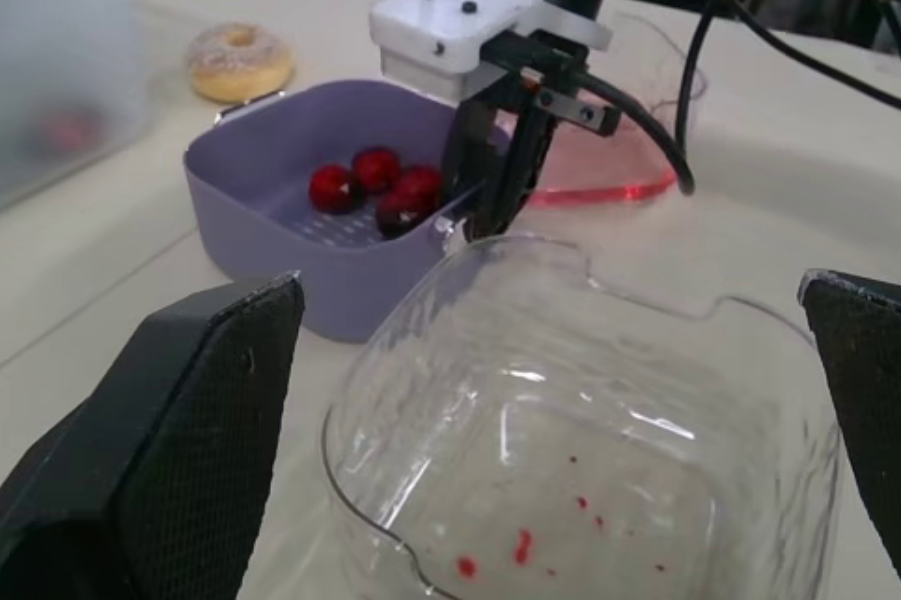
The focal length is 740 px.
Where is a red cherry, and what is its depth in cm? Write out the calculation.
Pixel: (334, 192)
Edges: (319, 168), (348, 212)
Size in the image = sqrt((348 - 319)^2 + (212 - 168)^2) = 53 px
True size: about 3.0 cm
Distance = focal length * true size / size in the image = 740 * 3.0 / 53 = 41.9 cm
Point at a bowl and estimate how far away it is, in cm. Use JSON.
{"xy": [584, 474], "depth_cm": 30.0}
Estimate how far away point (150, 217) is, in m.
0.42
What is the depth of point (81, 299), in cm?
36.5
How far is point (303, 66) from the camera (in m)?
0.59
